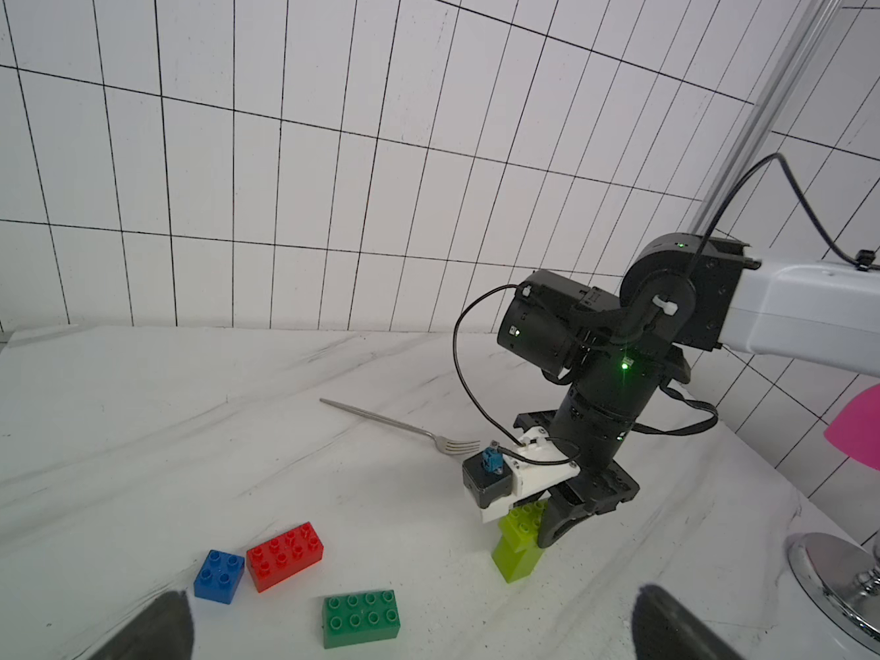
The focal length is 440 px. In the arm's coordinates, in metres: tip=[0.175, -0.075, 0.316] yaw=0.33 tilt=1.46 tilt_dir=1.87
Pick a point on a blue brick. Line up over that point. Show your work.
Blue brick: at (220, 576)
Spot straight below the gripper: below the picture
Gap right in the picture ≈ -0.086 m
Gap up in the picture ≈ 0.157 m
Picture right, in the arm's axes = (cos(yaw), sin(yaw)) = (cos(0.33), sin(0.33)) = (0.946, 0.324)
Picture up, in the arm's axes = (-sin(yaw), cos(yaw)) = (-0.324, 0.946)
Move = gap right × picture right + gap up × picture up = -0.086 × (0.946, 0.324) + 0.157 × (-0.324, 0.946) = (-0.132, 0.121) m
New position = tip + move = (0.175, -0.075) + (-0.132, 0.121) = (0.043, 0.046) m
Length of the move = √((-0.132)² + 0.121²) = 0.179 m
Lined up to begin with (within 0.02 m)? 0.179 ≥ 0.02, so no
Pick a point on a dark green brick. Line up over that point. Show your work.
Dark green brick: at (361, 619)
Spot straight below the gripper: below the picture
Gap right in the picture ≈ 0.035 m
Gap up in the picture ≈ 0.141 m
Picture right, in the arm's axes = (cos(yaw), sin(yaw)) = (cos(0.33), sin(0.33)) = (0.946, 0.324)
Picture up, in the arm's axes = (-sin(yaw), cos(yaw)) = (-0.324, 0.946)
Move = gap right × picture right + gap up × picture up = 0.035 × (0.946, 0.324) + 0.141 × (-0.324, 0.946) = (-0.013, 0.145) m
New position = tip + move = (0.175, -0.075) + (-0.013, 0.145) = (0.162, 0.070) m
Length of the move = √((-0.013)² + 0.145²) = 0.146 m
Lined up to begin with (within 0.02 m)? 0.146 ≥ 0.02, so no
